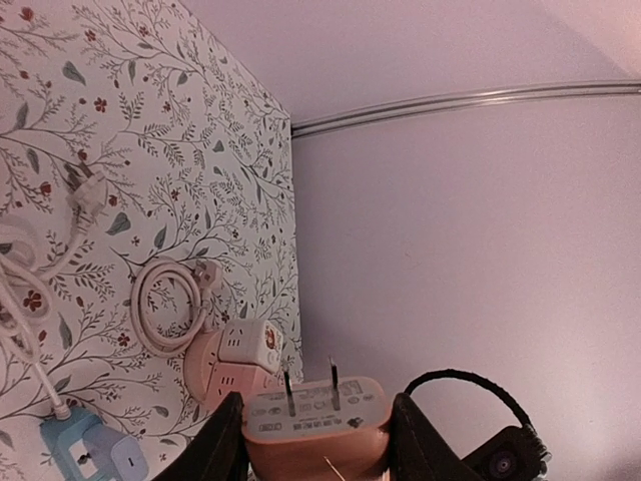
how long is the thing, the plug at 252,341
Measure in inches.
About 3.0 in, I think.

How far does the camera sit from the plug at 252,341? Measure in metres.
Approximately 0.376 m.

